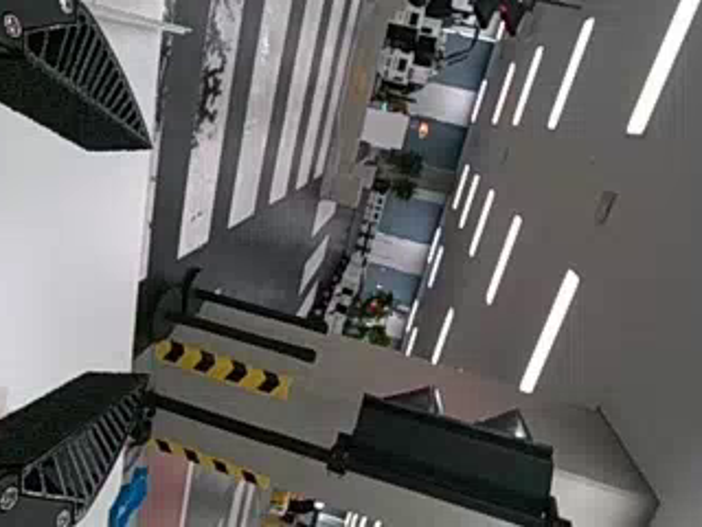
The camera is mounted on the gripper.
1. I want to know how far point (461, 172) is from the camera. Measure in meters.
~13.691 m
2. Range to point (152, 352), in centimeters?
~259.8 cm
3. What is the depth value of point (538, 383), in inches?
~167.2 in
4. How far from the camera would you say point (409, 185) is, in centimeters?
~1517.8 cm
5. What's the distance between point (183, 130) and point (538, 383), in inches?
~140.2 in
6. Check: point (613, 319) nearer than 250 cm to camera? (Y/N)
N
